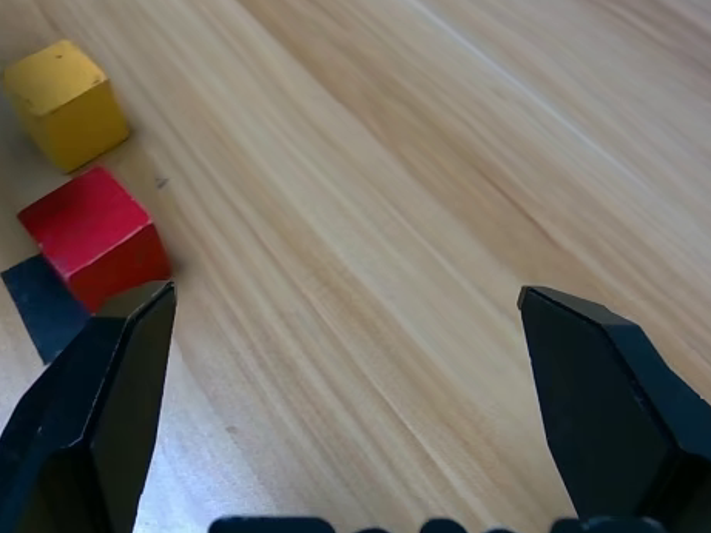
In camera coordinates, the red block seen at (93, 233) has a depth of 22.1 centimeters.
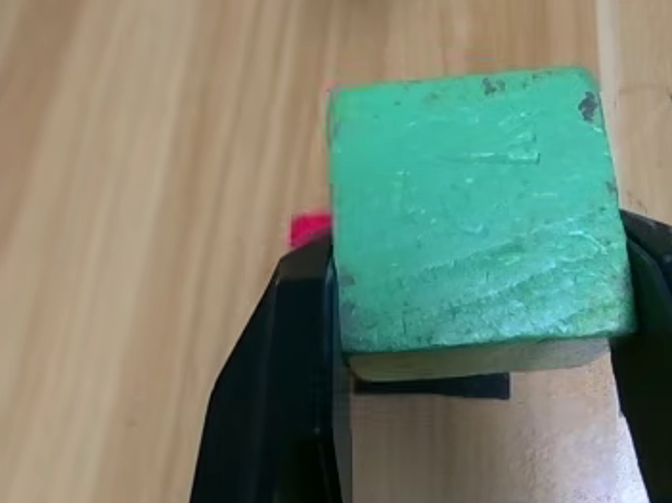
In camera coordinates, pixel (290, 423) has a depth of 8.7 centimeters.
